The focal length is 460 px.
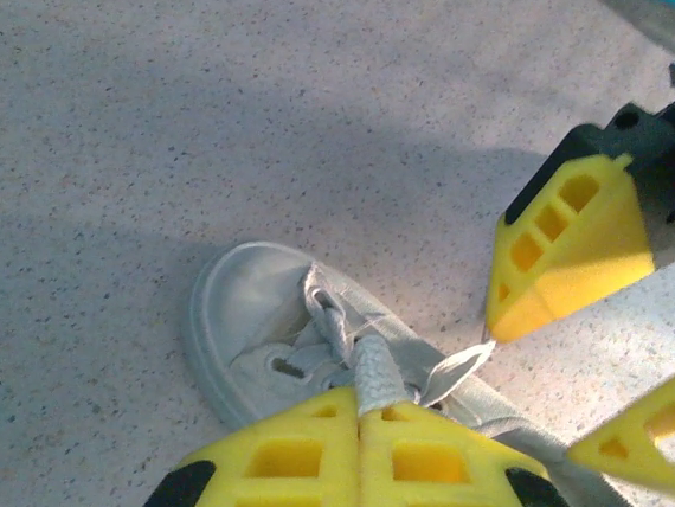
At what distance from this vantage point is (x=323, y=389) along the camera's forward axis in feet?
0.693

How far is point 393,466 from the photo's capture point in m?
0.069

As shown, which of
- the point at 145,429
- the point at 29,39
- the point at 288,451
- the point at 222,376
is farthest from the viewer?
the point at 29,39

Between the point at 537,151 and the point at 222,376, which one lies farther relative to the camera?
the point at 537,151

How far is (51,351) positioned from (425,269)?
22.6cm

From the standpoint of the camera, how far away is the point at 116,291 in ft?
0.897

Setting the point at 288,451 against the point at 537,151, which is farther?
the point at 537,151

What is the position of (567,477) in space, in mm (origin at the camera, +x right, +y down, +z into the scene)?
(100, 97, 195)

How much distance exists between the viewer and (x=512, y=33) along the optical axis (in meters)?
0.432

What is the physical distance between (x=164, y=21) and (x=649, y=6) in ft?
1.666

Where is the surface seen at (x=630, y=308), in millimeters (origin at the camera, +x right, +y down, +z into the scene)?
(210, 39, 320)

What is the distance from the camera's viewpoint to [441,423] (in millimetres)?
75

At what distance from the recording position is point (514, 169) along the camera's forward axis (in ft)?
1.178

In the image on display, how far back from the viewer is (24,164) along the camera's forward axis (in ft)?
0.982

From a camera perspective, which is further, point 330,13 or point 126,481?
point 330,13

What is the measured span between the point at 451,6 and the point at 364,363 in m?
0.444

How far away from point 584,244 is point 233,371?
16.3 cm

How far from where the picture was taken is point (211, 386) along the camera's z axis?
228 millimetres

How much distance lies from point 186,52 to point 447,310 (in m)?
0.278

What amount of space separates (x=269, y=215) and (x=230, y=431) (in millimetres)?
136

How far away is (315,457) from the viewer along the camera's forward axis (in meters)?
0.072

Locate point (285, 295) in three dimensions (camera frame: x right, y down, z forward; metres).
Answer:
(-0.026, 0.021, 0.234)

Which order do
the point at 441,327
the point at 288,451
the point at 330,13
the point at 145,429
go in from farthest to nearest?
1. the point at 330,13
2. the point at 441,327
3. the point at 145,429
4. the point at 288,451
